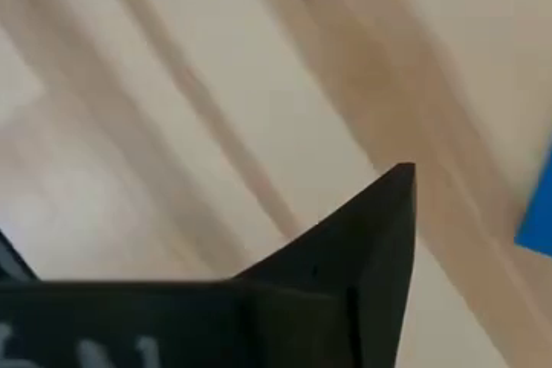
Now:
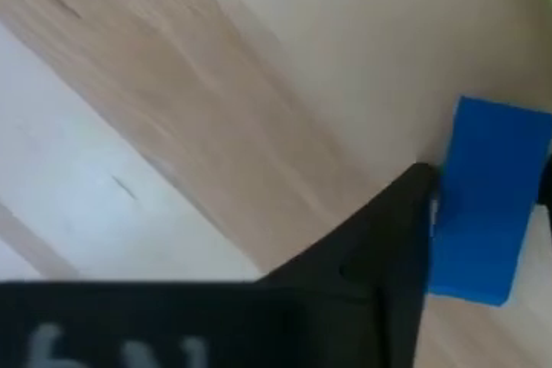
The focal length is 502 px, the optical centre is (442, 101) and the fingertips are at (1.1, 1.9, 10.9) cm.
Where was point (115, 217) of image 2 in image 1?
[316, 158]
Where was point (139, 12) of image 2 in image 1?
[374, 36]
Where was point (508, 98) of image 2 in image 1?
out of view
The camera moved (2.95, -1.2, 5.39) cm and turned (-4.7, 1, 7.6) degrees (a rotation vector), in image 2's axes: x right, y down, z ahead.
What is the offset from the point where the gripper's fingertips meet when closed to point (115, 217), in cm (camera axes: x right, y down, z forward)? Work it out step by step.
In image 1: (316, 158)
Lens distortion: small
With the camera's turn undone = (316, 158) rotated by (4.7, -1, -7.6) degrees = (314, 134)
Shift in x = 314 - 115 = 199 px
Pixels from centre = 314 - 442 = -128 px
Depth = (focal length * move right - pixels from centre * move ahead) / shift = (502 * 2.95 - (-128) * 5.39) / 199 = (1480.9 - (-689.92)) / 199 = 2170.82 / 199 = 10.9 cm
Right of the camera = (x - centre x) * depth / focal length = (115 - 442) * 10.9 / 502 = -7.1 cm
Down from the camera = (y - centre y) * depth / focal length = (217 - 101) * 10.9 / 502 = 2.5 cm
Offset = (right, down, depth) - fingertips = (-7.1, 2.5, 10.9) - (1.1, 1.9, 10.9) = (-8.2, 0.6, 0.0) cm
Between the fingers? no
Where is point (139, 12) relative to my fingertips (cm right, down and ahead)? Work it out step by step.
In image 1: (374, 36)
Lens distortion: small
With the camera's turn undone = (374, 36) rotated by (4.7, -1, -7.6) degrees = (353, 4)
Shift in x = 353 - 139 = 214 px
Pixels from centre = 353 - 442 = -89 px
Depth = (focal length * move right - pixels from centre * move ahead) / shift = (502 * 2.95 - (-89) * 5.39) / 214 = (1480.9 - (-479.71)) / 214 = 1960.61 / 214 = 9.2 cm
Right of the camera = (x - centre x) * depth / focal length = (139 - 442) * 9.2 / 502 = -5.6 cm
Down from the camera = (y - centre y) * depth / focal length = (12 - 101) * 9.2 / 502 = -1.6 cm
Offset = (right, down, depth) - fingertips = (-5.6, -1.6, 9.2) - (1.1, 1.9, 10.9) = (-6.7, -3.5, -1.7) cm
Between the fingers? no
